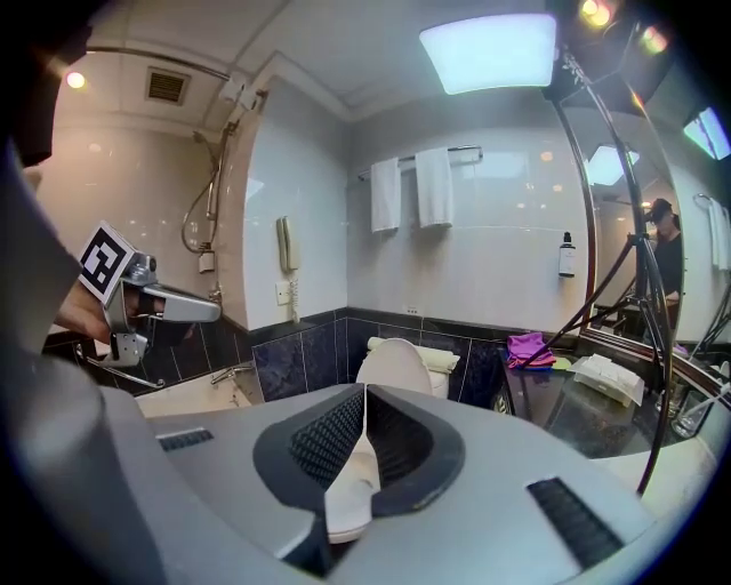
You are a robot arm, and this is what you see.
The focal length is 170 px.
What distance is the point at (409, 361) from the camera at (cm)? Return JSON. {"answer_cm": 64.2}
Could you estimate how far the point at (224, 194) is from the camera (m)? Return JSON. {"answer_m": 0.626}
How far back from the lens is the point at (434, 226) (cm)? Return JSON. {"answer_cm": 63.6}
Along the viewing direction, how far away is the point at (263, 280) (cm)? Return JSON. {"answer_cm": 59.4}
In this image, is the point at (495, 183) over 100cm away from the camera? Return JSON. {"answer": false}
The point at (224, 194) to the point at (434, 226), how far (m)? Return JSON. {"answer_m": 0.996}
